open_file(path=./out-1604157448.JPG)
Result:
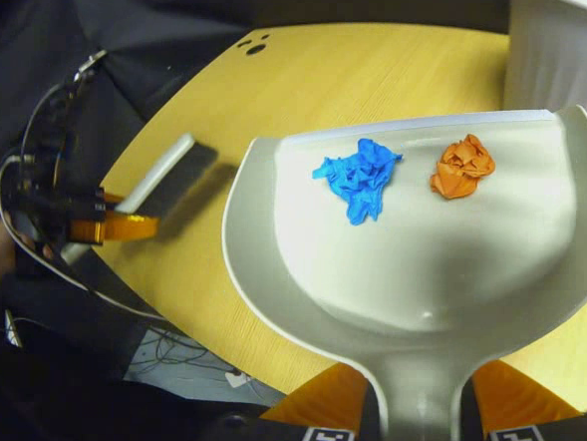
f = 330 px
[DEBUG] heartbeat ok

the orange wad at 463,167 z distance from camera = 14.4 centimeters
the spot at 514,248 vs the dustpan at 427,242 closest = the spot at 514,248
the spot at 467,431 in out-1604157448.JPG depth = 6.3 centimeters
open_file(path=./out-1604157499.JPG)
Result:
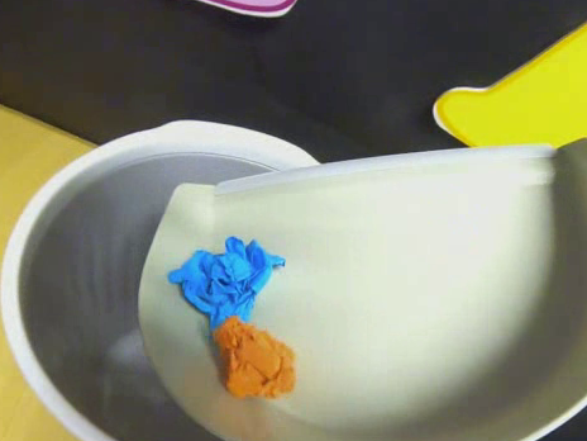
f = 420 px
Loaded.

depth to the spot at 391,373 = 13.8 centimeters
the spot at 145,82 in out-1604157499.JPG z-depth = 37.4 centimeters
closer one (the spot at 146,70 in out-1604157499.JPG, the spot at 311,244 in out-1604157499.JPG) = the spot at 311,244 in out-1604157499.JPG
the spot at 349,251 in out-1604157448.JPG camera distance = 15.7 centimeters
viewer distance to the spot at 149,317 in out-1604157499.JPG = 14.7 centimeters
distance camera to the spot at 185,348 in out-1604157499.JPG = 15.0 centimeters
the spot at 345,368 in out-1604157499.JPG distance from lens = 14.5 centimeters
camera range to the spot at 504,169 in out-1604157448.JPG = 13.4 centimeters
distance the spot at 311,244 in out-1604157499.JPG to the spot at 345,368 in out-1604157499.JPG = 6.1 centimeters
